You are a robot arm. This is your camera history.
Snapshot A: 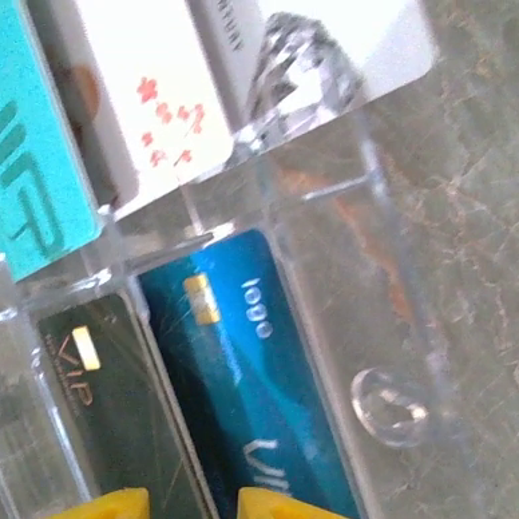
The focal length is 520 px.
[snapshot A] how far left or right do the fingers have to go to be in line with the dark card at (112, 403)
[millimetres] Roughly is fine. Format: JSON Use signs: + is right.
{"right_mm": -20}
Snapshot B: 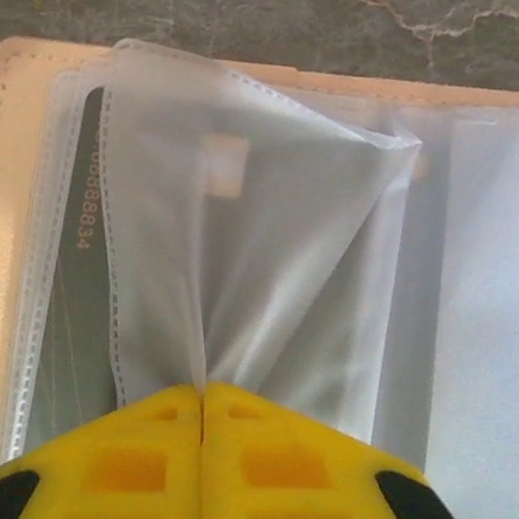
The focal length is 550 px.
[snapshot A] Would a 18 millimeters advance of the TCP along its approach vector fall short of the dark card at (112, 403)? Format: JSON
{"value": true}
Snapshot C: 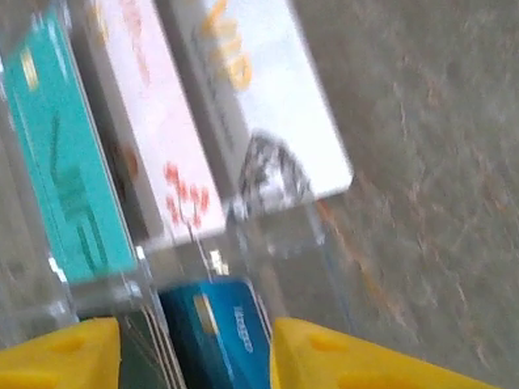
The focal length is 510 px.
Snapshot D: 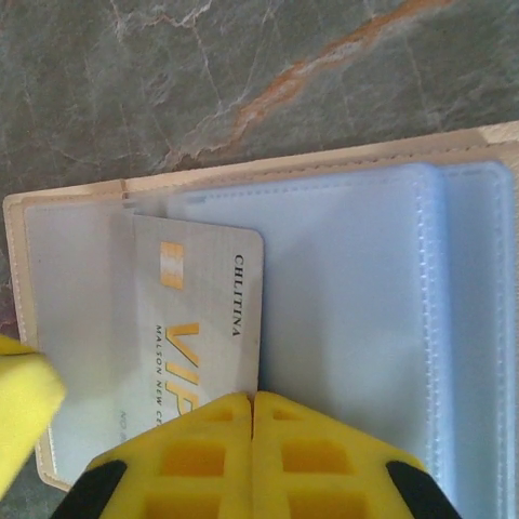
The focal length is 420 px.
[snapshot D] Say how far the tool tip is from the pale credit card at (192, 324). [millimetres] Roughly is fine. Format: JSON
{"value_mm": 25}
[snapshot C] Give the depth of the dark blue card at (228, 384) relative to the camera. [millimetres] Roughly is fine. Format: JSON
{"value_mm": 153}
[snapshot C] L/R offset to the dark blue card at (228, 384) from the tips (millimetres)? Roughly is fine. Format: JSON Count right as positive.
{"right_mm": 9}
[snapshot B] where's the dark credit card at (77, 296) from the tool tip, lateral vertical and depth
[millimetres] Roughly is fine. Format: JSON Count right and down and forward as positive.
{"right_mm": -25, "down_mm": -10, "forward_mm": 20}
